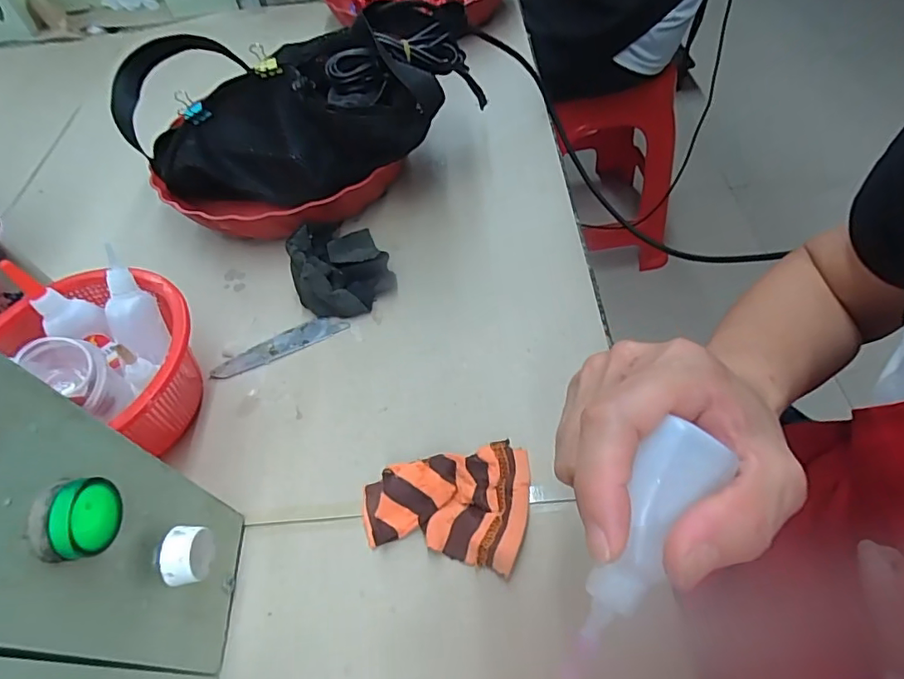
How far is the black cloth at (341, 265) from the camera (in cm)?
43.7
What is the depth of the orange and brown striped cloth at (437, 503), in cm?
32.3
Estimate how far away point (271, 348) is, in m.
0.412
